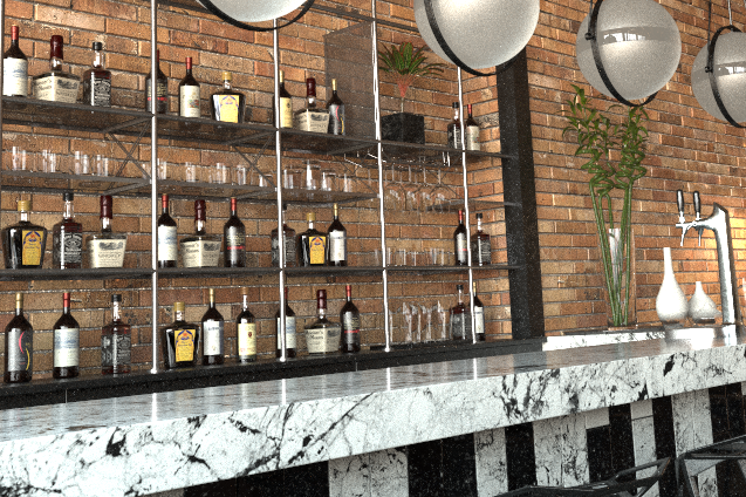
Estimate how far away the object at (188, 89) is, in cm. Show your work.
Endpoints: (189, 56), (189, 119)
Real size ≈ 25.7 cm
Apparent size = 119 - 56 = 63 px
Focal length ≈ 1040 px
Distance = focal length × real size / apparent size = 1040 × 25.7 / 63 = 424.3 cm
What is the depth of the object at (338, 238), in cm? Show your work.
Endpoints: (336, 203), (336, 266)
Real size ≈ 28.1 cm
Apparent size = 266 - 203 = 63 px
Distance = focal length × real size / apparent size = 1040 × 28.1 / 63 = 463.9 cm
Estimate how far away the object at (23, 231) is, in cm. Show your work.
Endpoints: (25, 199), (25, 268)
Real size ≈ 23.9 cm
Apparent size = 268 - 199 = 69 px
Distance = focal length × real size / apparent size = 1040 × 23.9 / 69 = 360.2 cm
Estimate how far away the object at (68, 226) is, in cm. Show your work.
Endpoints: (66, 190), (68, 269)
Real size ≈ 27.9 cm
Apparent size = √((68 - 66)² + (269 - 190)²) = 79 px
Distance = focal length × real size / apparent size = 1040 × 27.9 / 79 = 367.3 cm
